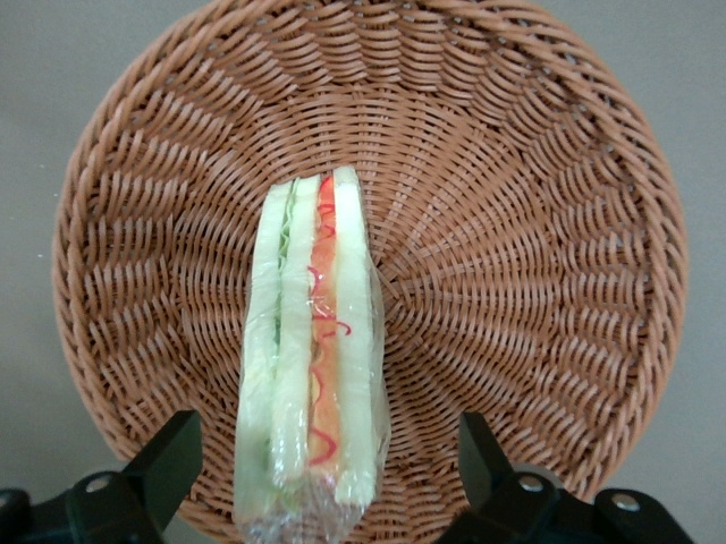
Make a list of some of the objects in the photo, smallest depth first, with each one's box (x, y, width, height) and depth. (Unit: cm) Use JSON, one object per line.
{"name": "wrapped sandwich", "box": [235, 167, 155, 376], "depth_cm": 14.9}
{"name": "brown wicker basket", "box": [54, 0, 632, 543], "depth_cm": 23.8}

